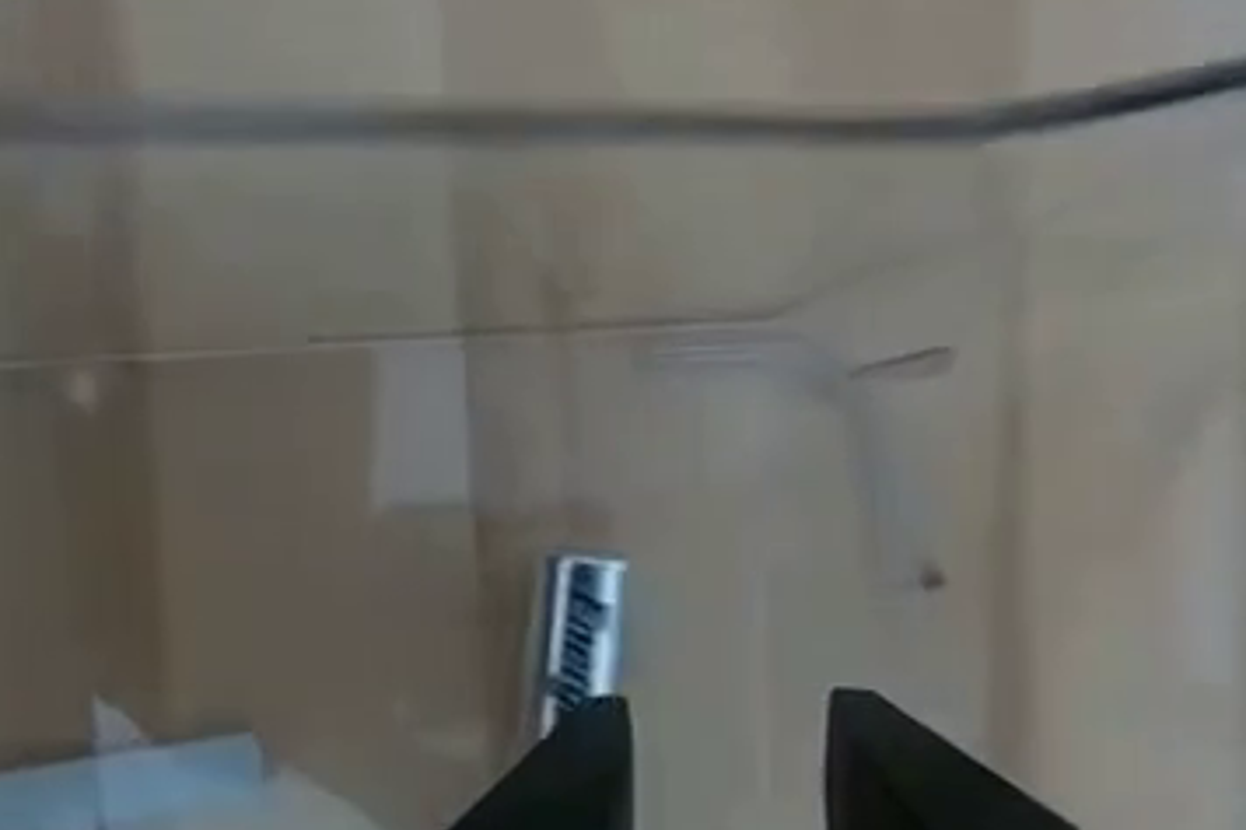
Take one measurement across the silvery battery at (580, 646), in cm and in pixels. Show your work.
Actual size ≈ 1.3 cm
Edge pixels: (530, 644), (617, 649)
Size in the image = √((617 - 530)² + (649 - 644)²) = 87 px
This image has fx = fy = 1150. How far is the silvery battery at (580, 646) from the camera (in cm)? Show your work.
Depth = focal length × actual size / size in the image = 1150 × 1.3 / 87 = 17.2 cm
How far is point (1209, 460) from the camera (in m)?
0.200
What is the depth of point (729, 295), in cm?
17.2
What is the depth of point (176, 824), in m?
0.154
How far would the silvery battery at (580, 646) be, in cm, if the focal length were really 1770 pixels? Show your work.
Depth = focal length × actual size / size in the image = 1770 × 1.3 / 87 = 26.4 cm
